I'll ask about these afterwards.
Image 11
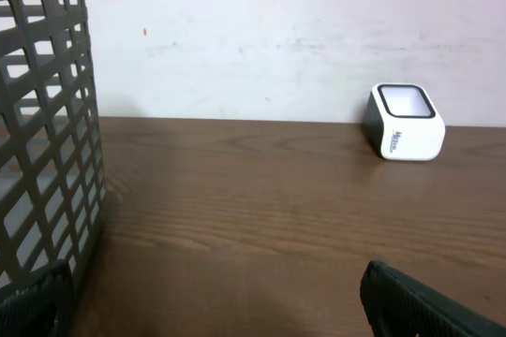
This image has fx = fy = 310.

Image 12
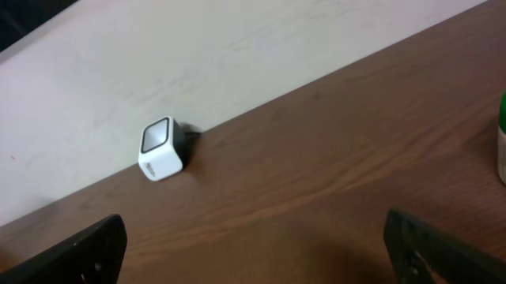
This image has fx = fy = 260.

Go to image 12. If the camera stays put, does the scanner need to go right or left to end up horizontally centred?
right
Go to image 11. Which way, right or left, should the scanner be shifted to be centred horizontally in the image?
left
